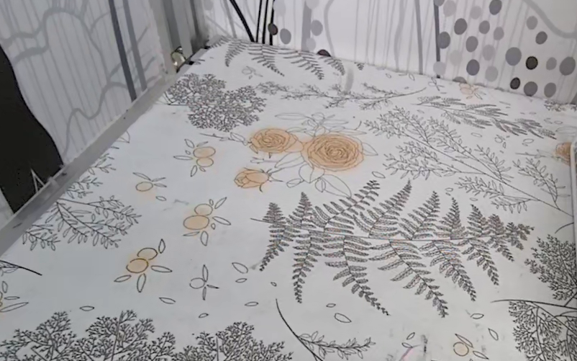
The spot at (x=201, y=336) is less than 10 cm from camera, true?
no
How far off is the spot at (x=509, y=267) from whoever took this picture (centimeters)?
about 25.0 cm
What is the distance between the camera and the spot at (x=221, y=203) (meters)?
about 0.309 m
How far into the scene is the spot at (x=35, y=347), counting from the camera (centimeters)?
about 24.0 cm
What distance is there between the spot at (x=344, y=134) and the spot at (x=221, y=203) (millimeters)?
about 102 mm
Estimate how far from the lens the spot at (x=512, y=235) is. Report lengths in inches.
about 10.6 in
